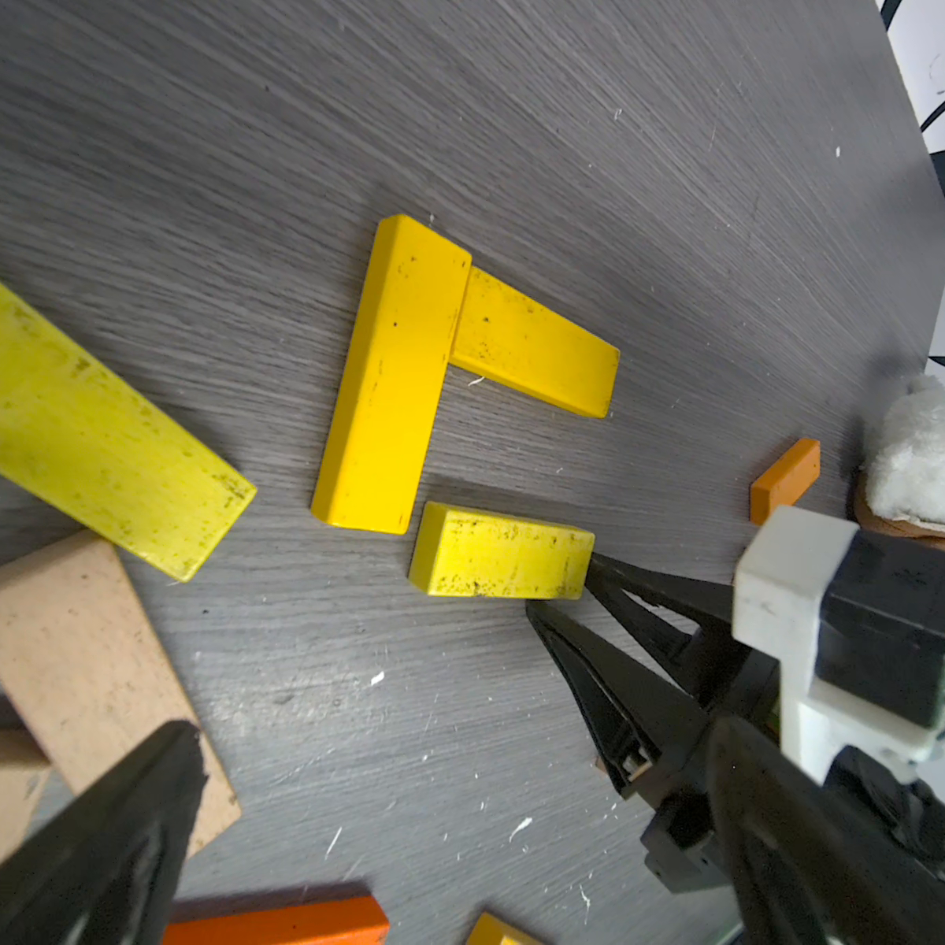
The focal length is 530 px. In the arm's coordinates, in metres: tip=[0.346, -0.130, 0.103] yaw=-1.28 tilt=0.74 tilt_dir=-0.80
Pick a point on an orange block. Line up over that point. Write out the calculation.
Orange block: at (792, 474)
Where the gripper would land: (264, 596)
Gap right in the image ≈ 0.375 m
Gap up in the image ≈ -0.008 m (measured parallel to the ground, though from here the point appears above the landing spot)
Image right, in the arm's axes = (cos(yaw), sin(yaw)) = (cos(-1.28), sin(-1.28)) = (0.287, -0.958)
Image up, in the arm's axes = (-sin(yaw), cos(yaw)) = (0.958, 0.287)
Move = gap right × image right + gap up × image up = 0.375 × (0.287, -0.958) + (-0.008) × (0.958, 0.287) = (0.100, -0.362) m
Target = tip + move = (0.346, -0.130) + (0.100, -0.362) = (0.446, -0.492) m
Length of the move = √(0.100² + (-0.362)²) = 0.376 m
Lined up to begin with (within 0.02 m)? 0.376 ≥ 0.02, so no
